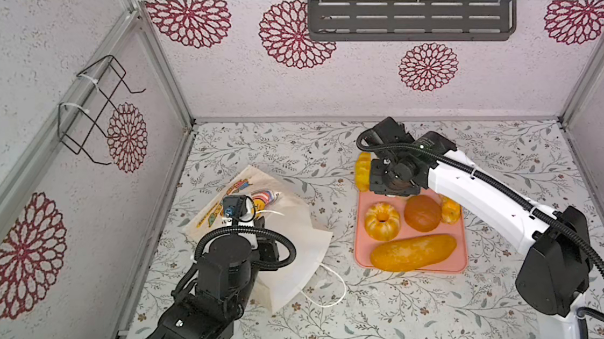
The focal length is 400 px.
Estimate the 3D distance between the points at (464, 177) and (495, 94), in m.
0.734
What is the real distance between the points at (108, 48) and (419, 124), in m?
0.826
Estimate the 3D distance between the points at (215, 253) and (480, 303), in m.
0.606
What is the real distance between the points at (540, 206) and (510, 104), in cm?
79.4
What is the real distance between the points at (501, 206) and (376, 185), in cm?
29.2
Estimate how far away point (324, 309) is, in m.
0.877
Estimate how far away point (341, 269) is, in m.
0.935
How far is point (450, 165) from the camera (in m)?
0.594
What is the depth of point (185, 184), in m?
1.091
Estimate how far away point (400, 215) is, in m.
1.010
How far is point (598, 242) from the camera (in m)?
0.974
